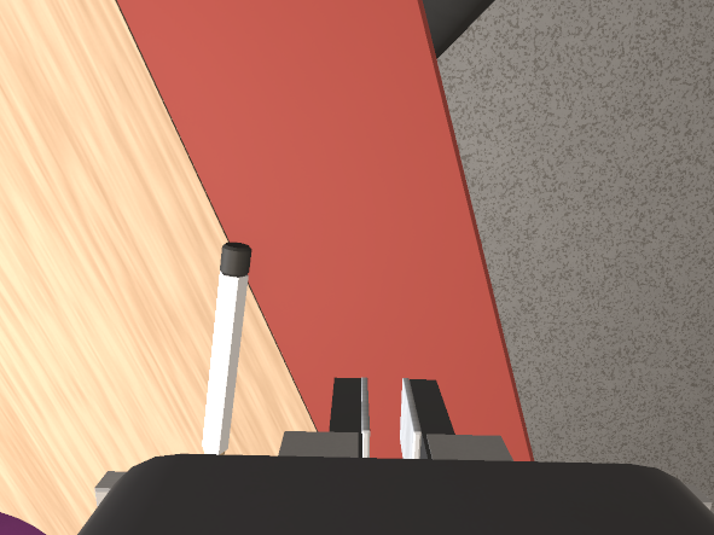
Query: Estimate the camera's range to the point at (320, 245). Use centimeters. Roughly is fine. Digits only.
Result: 17
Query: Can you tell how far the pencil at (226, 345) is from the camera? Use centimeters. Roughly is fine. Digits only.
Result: 17
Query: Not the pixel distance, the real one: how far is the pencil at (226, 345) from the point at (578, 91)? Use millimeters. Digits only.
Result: 938
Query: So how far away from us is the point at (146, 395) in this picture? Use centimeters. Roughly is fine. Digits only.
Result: 18
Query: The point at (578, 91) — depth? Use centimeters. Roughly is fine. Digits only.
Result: 89
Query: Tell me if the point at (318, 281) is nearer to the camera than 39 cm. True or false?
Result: true
